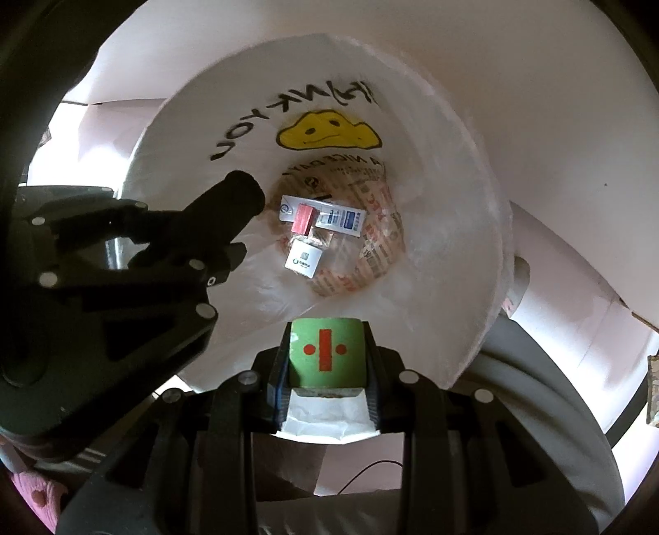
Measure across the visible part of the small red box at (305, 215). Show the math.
Real size ≈ 4.0 cm
Opposite edges: (300, 234), (309, 205)
Size in pixels = √((309 - 300)² + (234 - 205)²) = 30 px
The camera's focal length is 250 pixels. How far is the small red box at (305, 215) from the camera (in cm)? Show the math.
Depth = focal length · real size / size in pixels = 250 · 4.0 / 30 = 33.3 cm
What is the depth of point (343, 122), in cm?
19.2
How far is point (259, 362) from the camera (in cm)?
9.2
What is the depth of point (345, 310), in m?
0.323
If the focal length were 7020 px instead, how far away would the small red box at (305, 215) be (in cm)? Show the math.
Depth = focal length · real size / size in pixels = 7020 · 4.0 / 30 = 936.0 cm
